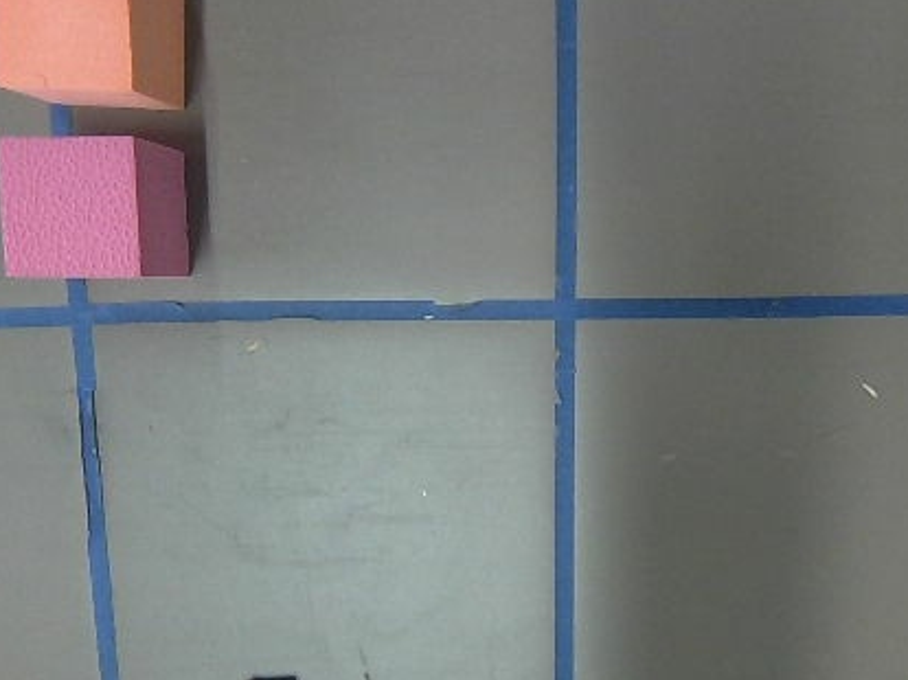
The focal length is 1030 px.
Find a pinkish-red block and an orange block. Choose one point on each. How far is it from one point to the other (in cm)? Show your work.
Pinkish-red block: at (91, 202), depth ~ 43.9 cm
Orange block: at (86, 9), depth ~ 42.5 cm
Difference across the image ~ 7.7 cm
Depth difference = 43.9 - 42.5 = 1.4 cm
Distance = sqrt(difference across the image**2 + depth difference**2) = sqrt(7.7**2 + 1.4**2) = 7.8 cm
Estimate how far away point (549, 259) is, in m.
0.493
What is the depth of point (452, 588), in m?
0.527
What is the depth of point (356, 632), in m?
0.534
